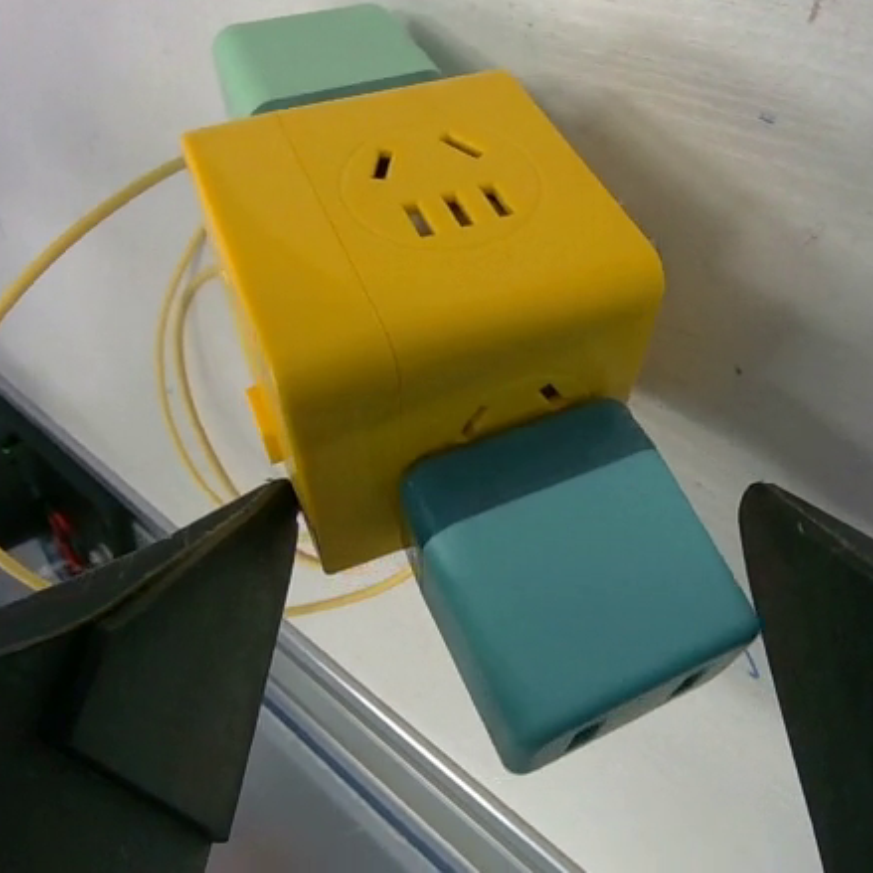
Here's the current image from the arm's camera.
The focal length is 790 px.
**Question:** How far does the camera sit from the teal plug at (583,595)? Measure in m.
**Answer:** About 0.109m

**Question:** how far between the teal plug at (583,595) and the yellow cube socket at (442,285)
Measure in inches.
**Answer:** About 1.9in

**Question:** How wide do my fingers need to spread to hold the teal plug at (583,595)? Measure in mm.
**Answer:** About 41mm

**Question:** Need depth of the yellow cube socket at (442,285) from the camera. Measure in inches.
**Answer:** About 4.3in

